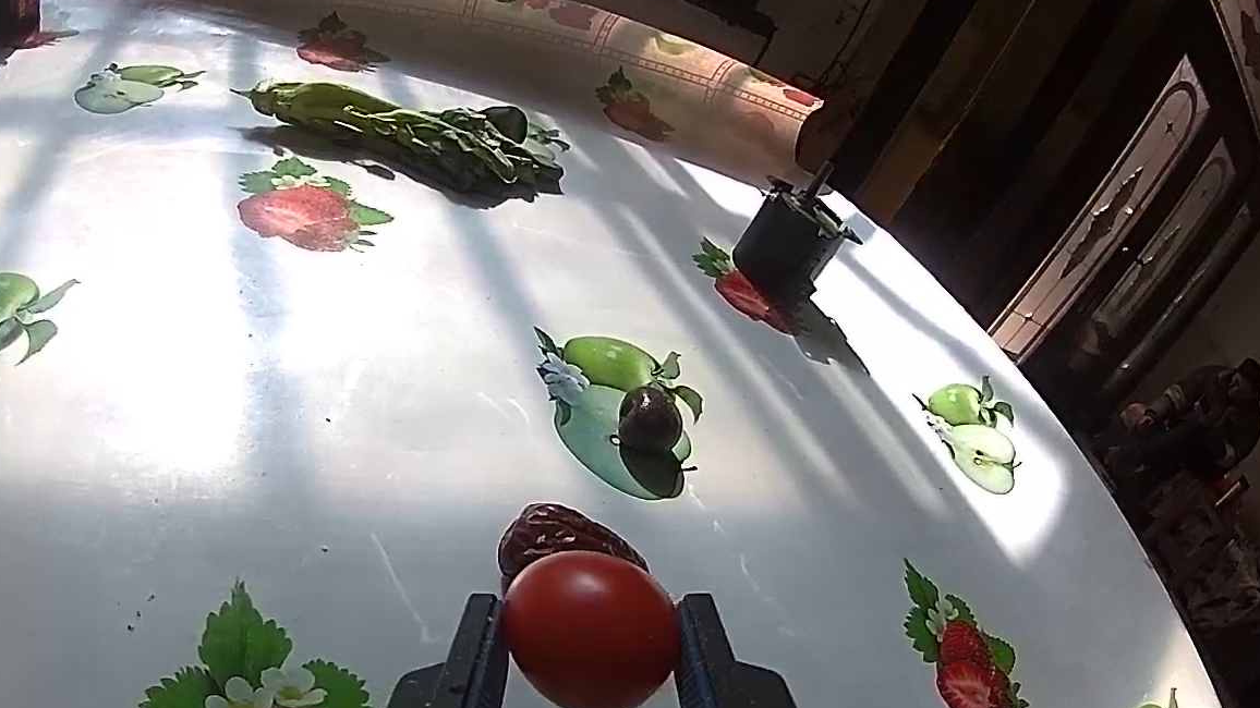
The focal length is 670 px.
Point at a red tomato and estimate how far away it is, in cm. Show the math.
Location: (591, 630)
Opposite edges: (526, 565), (653, 692)
Size in pixels = √((653 - 526)² + (692 - 565)²) = 180 px
Physical size ≈ 3.1 cm
Distance from the camera = focal length · physical size / size in pixels = 670 · 3.1 / 180 = 11.5 cm
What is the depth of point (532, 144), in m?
0.432
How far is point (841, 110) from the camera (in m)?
1.313
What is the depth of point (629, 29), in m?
0.530
